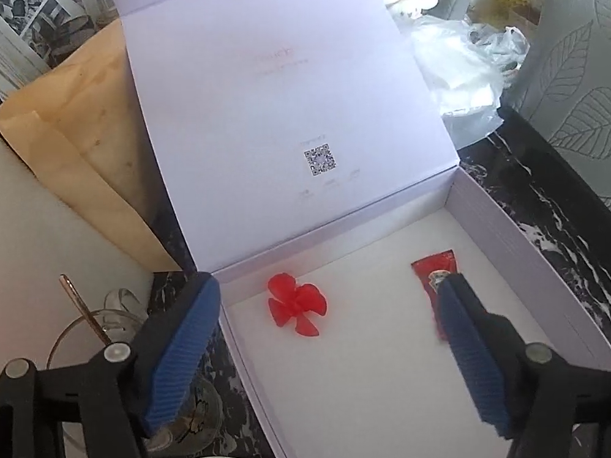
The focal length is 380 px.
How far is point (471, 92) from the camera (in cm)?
31.2
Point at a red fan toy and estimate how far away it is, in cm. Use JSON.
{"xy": [293, 300], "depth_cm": 26.1}
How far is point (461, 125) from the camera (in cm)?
32.4
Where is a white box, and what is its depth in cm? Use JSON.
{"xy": [286, 55], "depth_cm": 28.3}
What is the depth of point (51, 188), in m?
0.21
